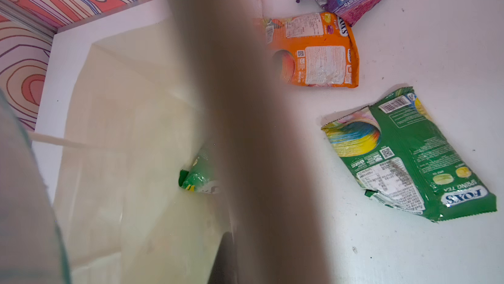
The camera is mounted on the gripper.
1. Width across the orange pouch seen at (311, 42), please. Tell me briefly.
Around 13.4 centimeters, I'd say.
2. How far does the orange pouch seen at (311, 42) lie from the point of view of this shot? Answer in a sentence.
It's about 33.2 centimeters away.
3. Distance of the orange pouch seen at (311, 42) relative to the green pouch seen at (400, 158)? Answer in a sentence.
That's roughly 19.9 centimeters.
